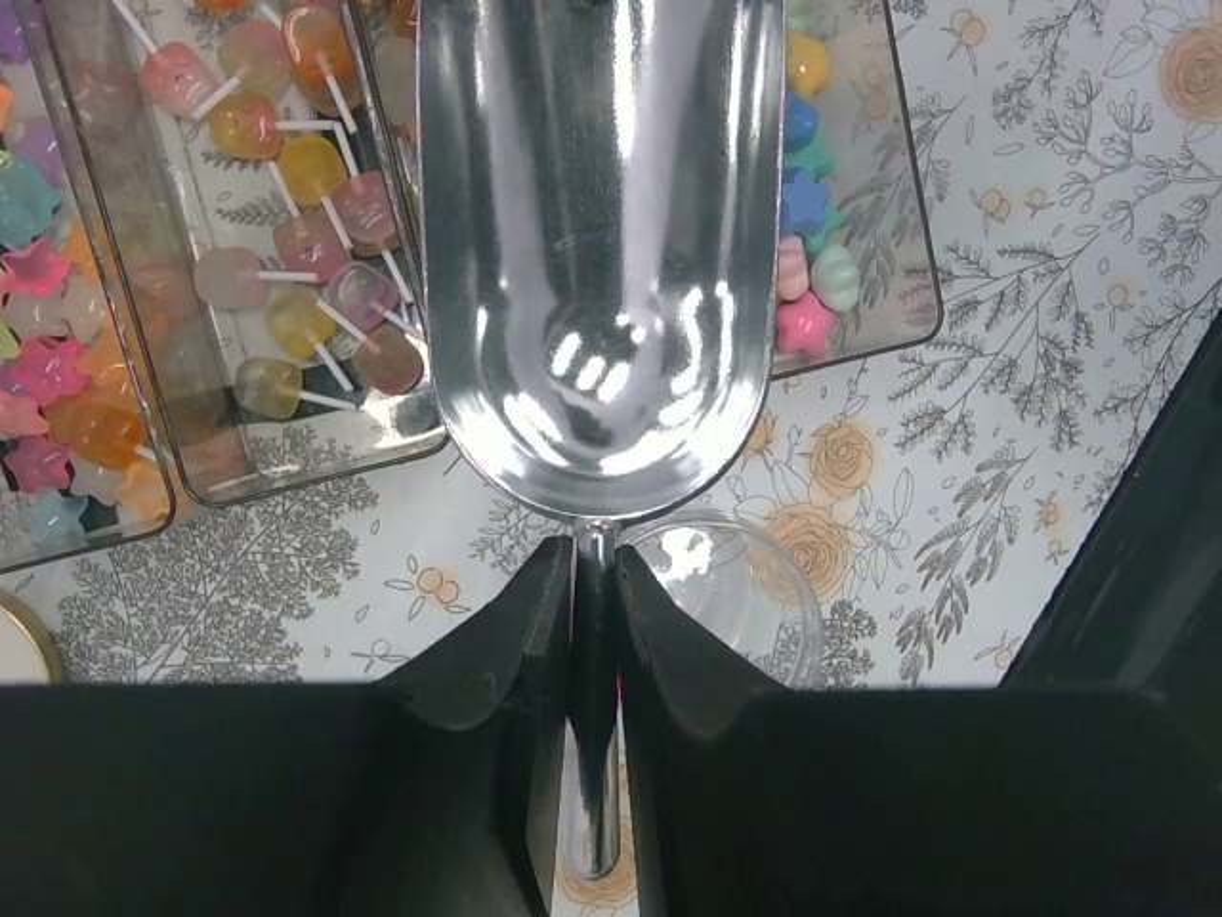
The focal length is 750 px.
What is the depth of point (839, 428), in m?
0.298
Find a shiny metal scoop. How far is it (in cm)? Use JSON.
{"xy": [600, 153], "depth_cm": 12.6}
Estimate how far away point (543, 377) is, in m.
0.132
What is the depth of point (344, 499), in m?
0.275
